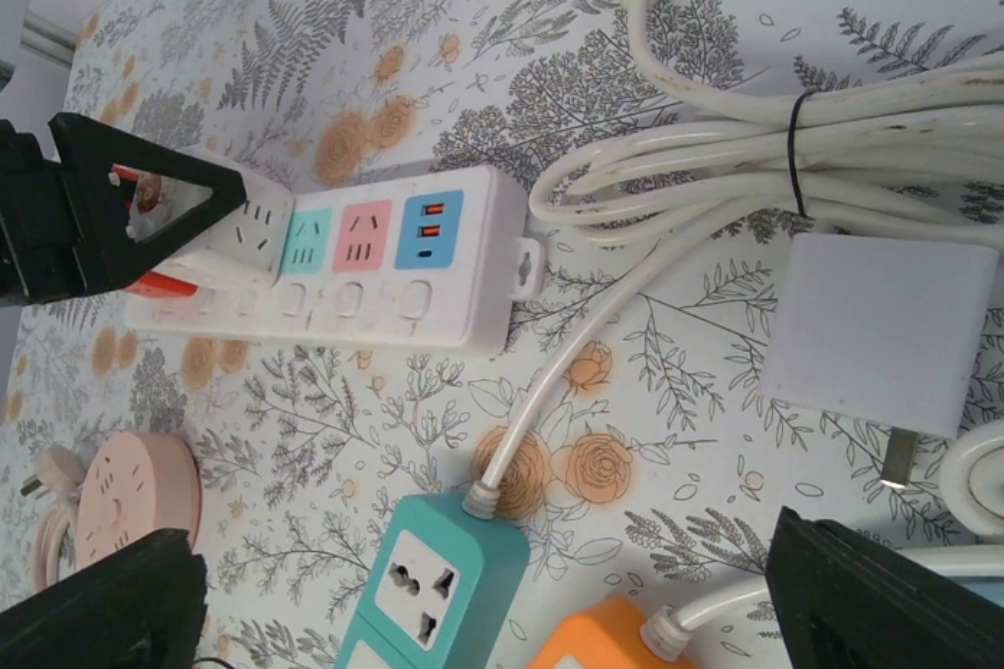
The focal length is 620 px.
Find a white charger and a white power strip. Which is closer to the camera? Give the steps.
White charger: at (884, 299), depth ≈ 16.8 cm
White power strip: at (408, 264), depth ≈ 27.0 cm
Depths: 16.8 < 27.0
Closer to the camera: white charger
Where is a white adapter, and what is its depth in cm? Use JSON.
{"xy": [230, 257], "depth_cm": 30.0}
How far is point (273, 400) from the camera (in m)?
0.360
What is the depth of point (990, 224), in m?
0.161
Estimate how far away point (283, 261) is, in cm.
32.5
